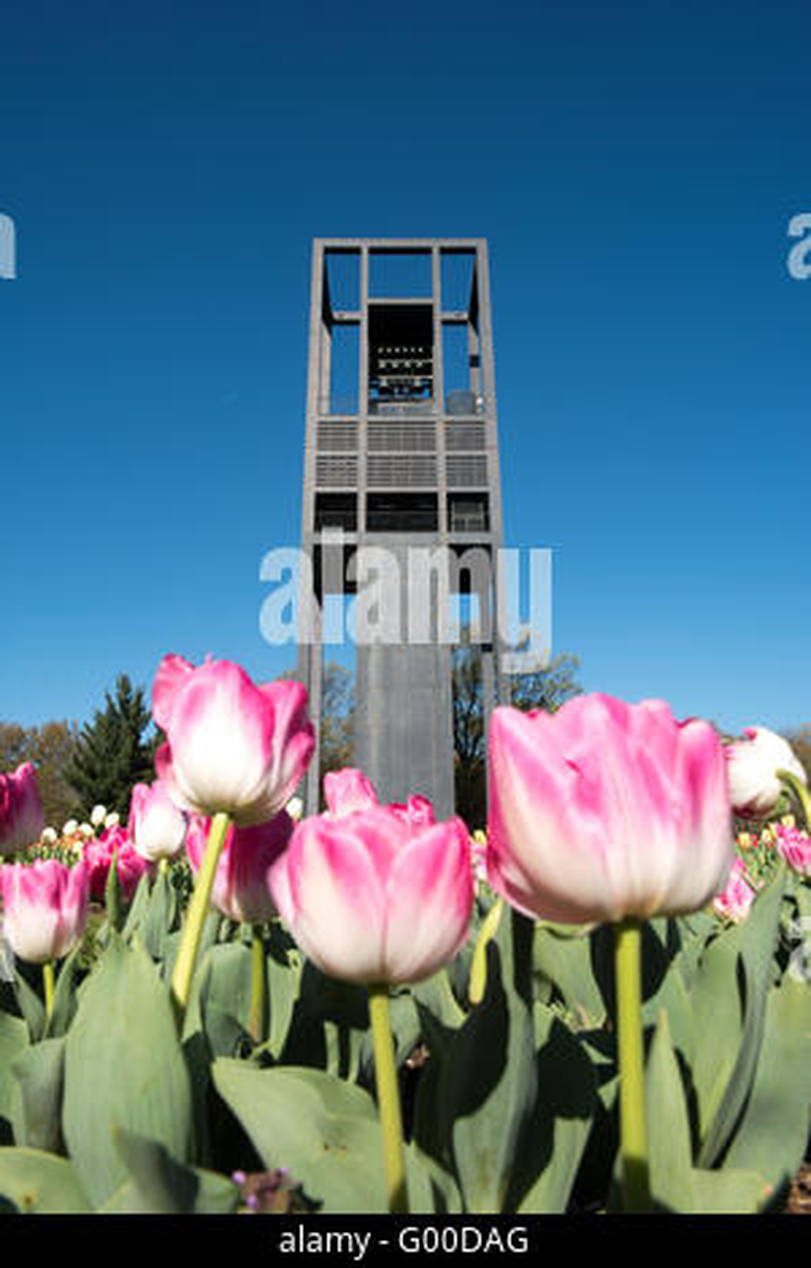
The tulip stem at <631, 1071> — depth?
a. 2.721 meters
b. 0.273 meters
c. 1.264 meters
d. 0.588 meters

b

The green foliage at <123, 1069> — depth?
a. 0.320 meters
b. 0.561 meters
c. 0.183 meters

a

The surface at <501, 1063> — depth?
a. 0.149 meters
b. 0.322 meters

b

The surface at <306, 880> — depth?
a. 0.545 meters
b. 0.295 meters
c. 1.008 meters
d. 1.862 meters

b

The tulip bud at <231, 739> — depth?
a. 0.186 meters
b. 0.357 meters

b

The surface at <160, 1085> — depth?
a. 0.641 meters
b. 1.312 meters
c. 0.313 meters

c

